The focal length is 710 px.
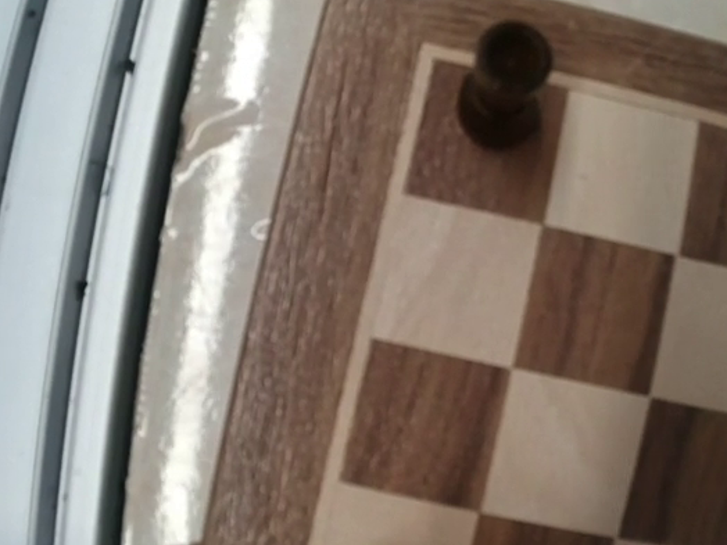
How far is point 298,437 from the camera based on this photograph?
0.14 meters

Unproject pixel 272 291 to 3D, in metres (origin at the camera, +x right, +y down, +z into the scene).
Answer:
(-0.019, 0.004, 0.148)

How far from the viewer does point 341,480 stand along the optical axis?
0.14 metres

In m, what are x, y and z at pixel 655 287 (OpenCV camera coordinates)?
(0.062, 0.003, 0.142)

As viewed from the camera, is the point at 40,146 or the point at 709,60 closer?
the point at 709,60

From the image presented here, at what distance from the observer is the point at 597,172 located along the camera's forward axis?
14.5 cm

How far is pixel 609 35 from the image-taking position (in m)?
0.15

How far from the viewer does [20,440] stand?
17.2 centimetres

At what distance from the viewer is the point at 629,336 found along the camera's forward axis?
0.14 meters

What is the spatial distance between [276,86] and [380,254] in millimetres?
59

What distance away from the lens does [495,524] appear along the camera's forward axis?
0.14m

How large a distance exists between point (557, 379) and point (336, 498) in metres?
0.05

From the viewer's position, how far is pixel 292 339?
0.15 m

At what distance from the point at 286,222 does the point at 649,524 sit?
10.0cm

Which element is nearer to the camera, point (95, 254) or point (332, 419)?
point (332, 419)

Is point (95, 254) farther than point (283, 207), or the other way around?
point (95, 254)

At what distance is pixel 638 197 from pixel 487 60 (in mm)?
50

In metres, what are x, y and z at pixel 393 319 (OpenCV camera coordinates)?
(0.006, 0.010, 0.145)

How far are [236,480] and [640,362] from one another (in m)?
0.09

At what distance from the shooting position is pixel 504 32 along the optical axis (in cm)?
11.7

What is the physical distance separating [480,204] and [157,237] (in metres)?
0.08
